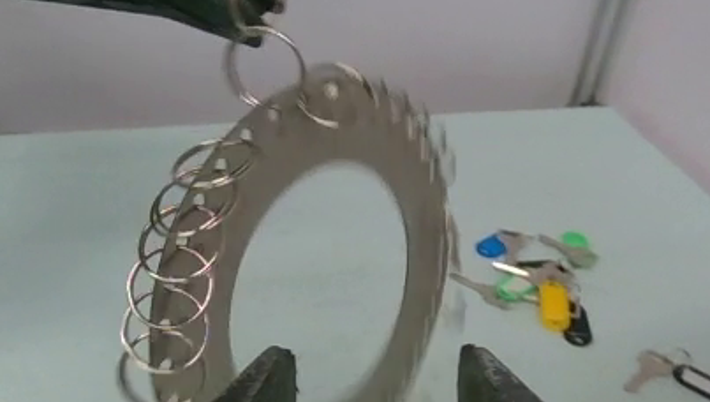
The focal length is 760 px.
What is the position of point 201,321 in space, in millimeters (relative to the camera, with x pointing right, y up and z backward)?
(-40, -32, -197)

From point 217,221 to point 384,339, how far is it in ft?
1.15

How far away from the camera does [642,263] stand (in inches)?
25.27

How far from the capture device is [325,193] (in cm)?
67.6

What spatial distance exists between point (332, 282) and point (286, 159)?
0.37m

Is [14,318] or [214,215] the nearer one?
[214,215]

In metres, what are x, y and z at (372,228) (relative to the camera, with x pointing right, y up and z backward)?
(0.015, -0.024, -0.640)

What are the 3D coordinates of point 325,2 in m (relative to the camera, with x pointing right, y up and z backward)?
(-0.030, 0.199, -0.794)

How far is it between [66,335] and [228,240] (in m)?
0.35

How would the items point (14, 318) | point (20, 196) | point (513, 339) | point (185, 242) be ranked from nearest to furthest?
1. point (185, 242)
2. point (14, 318)
3. point (513, 339)
4. point (20, 196)

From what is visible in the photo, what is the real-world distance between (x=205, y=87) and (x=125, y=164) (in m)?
0.16

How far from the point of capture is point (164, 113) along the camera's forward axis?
0.81 m

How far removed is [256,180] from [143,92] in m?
0.62

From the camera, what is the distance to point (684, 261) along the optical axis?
649mm

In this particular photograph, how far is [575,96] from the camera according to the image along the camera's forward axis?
3.103ft

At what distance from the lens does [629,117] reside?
2.868ft

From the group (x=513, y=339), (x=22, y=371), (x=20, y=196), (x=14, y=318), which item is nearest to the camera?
(x=22, y=371)

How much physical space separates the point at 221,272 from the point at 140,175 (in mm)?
495

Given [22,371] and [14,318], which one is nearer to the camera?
[22,371]

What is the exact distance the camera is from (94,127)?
799 millimetres

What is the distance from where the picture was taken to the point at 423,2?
82.5cm

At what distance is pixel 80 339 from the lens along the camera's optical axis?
0.50 meters

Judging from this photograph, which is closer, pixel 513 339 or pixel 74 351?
pixel 74 351
